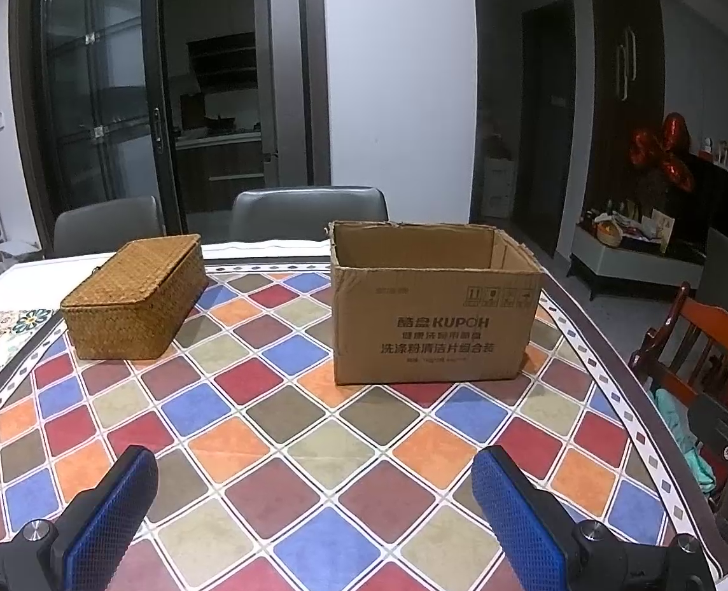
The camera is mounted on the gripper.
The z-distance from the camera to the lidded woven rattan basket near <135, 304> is 0.437 meters.
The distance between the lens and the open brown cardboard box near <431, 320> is 0.412 meters.
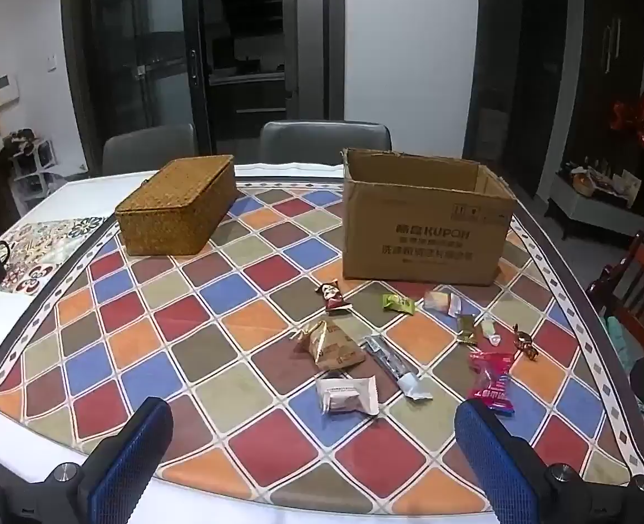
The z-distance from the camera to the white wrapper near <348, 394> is 0.307 meters.
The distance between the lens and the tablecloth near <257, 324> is 0.423 meters.
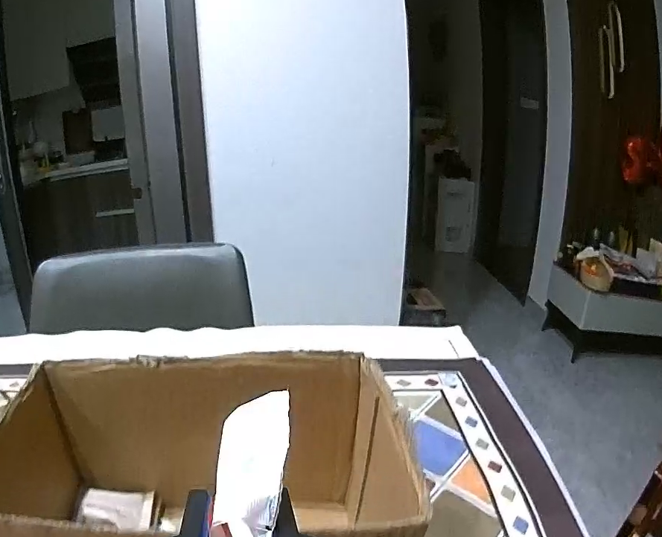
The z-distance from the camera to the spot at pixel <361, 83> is 1.271 meters.
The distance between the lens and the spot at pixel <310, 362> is 0.295 meters.
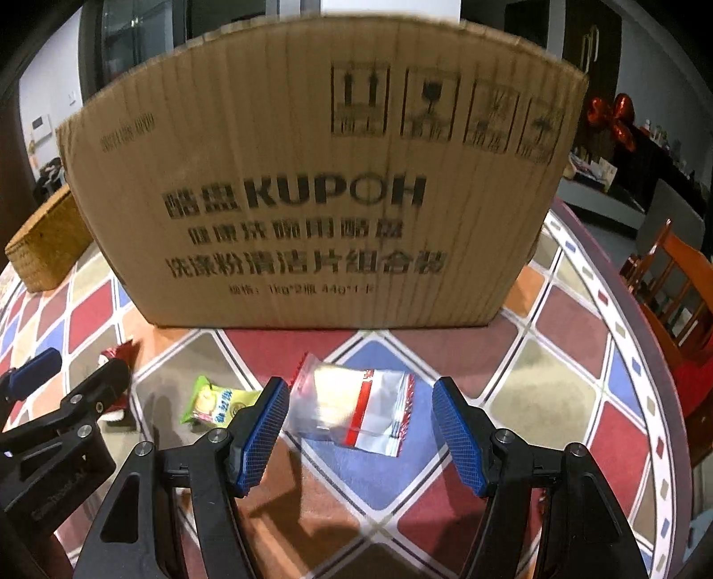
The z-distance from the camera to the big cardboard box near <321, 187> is 0.088 meters.
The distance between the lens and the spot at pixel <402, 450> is 0.116 meters.
